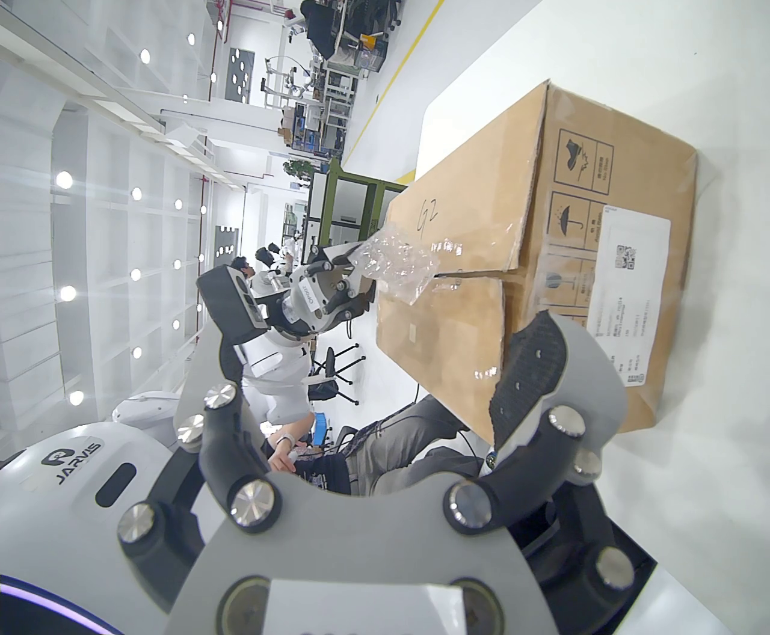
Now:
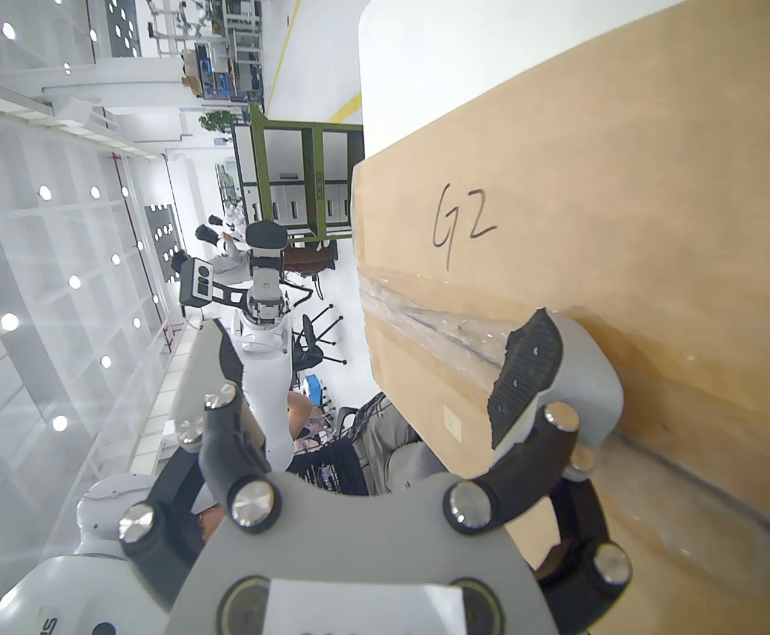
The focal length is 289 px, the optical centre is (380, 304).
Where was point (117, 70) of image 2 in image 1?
[226, 110]
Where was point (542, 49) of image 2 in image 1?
hidden
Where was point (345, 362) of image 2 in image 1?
[357, 403]
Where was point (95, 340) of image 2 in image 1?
[134, 330]
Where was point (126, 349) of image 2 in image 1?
[158, 346]
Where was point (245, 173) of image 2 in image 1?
[313, 210]
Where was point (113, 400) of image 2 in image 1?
[132, 388]
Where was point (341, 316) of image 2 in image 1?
[364, 356]
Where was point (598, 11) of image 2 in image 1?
hidden
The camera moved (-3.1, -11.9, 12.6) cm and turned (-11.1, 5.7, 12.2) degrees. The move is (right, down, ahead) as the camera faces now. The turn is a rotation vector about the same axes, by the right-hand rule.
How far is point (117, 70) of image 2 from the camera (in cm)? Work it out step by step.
Match in image 1: (226, 110)
Lens distortion: too large to triangulate
Depth ≈ 427.9 cm
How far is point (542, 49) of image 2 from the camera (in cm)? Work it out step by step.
Match in image 1: hidden, so can't triangulate
Depth ≈ 24.7 cm
